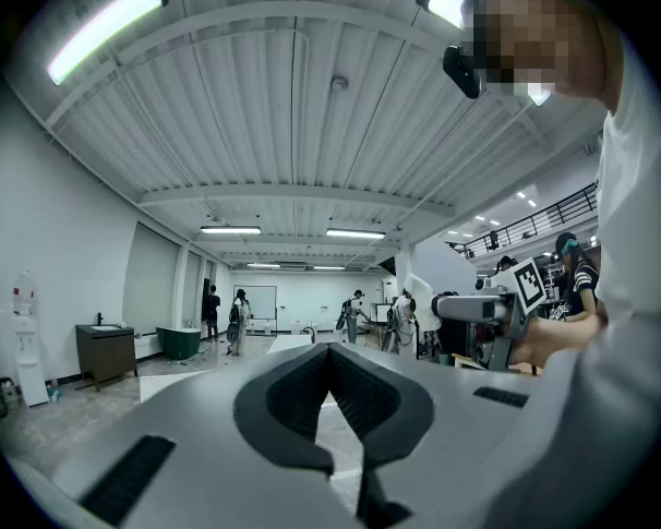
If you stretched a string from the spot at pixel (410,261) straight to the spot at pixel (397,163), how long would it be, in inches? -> About 113.5 in.
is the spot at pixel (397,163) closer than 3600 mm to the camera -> yes
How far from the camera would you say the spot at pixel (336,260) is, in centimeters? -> 526.2 cm from the camera.
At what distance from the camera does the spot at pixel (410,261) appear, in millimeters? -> That's 4152 mm.
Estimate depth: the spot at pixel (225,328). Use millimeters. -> Approximately 4917 mm.
